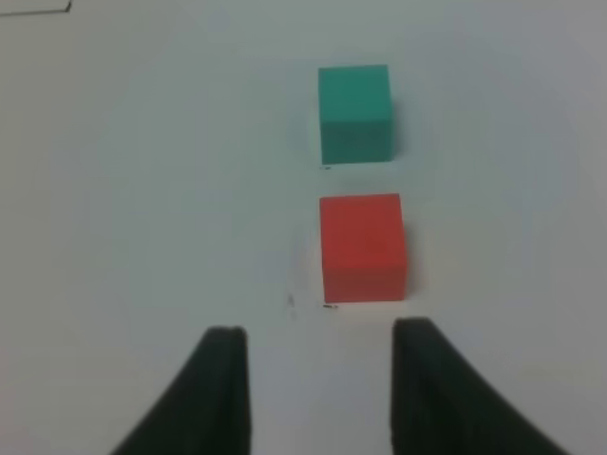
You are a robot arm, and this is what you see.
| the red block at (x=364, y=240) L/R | right |
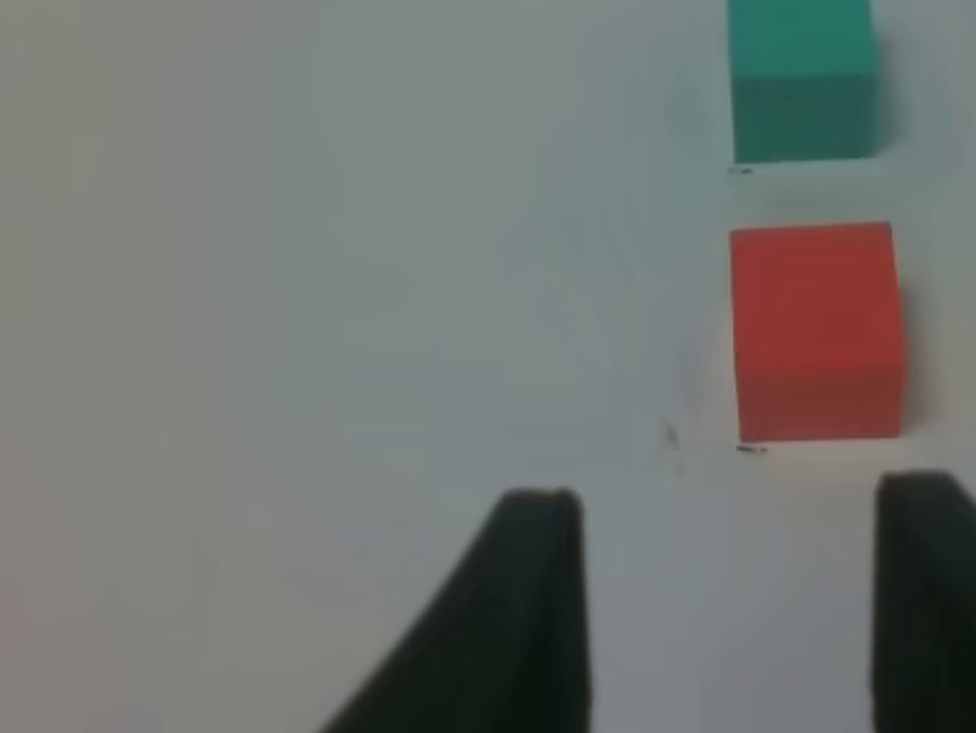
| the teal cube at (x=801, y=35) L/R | right |
